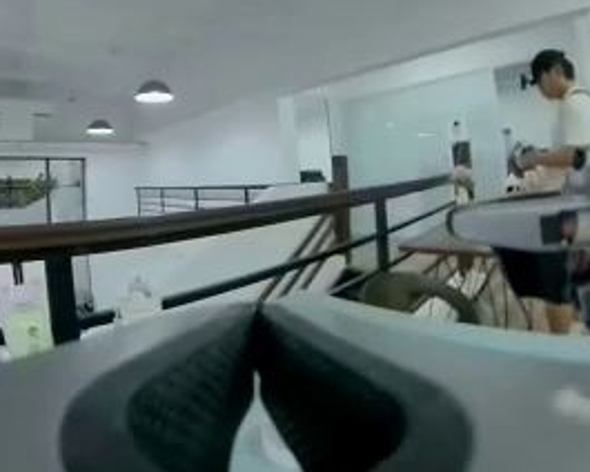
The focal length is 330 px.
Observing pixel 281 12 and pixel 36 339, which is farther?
pixel 281 12

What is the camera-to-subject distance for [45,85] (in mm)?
5265

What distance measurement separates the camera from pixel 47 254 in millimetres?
636

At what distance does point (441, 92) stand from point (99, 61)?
5.741 meters

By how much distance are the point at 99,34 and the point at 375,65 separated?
415.4cm

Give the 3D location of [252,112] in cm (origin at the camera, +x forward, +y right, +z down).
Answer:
(480.8, -62.3, -185.1)

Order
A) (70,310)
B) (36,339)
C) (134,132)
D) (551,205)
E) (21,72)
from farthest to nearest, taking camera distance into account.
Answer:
(134,132), (21,72), (70,310), (36,339), (551,205)

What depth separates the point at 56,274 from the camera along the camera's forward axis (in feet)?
2.205

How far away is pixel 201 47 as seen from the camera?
15.587 ft

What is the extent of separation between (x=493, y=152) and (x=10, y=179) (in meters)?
8.581

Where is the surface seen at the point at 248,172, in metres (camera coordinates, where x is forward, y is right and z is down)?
(5.134, -0.719, -0.970)

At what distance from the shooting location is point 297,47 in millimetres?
3697

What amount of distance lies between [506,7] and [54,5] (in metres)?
5.165

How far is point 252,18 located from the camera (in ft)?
13.066

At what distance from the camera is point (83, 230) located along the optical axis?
2.196 ft

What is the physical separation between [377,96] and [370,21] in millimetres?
1976

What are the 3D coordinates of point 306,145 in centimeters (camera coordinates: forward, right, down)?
(538.7, 20.1, -145.9)

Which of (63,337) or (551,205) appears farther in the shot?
(63,337)

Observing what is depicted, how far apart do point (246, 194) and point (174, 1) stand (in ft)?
9.993

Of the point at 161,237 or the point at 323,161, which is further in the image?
the point at 323,161

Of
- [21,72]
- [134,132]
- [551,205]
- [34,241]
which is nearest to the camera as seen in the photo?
[551,205]

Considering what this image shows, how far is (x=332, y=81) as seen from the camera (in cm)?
359.3

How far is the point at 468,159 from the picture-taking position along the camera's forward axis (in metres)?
2.978
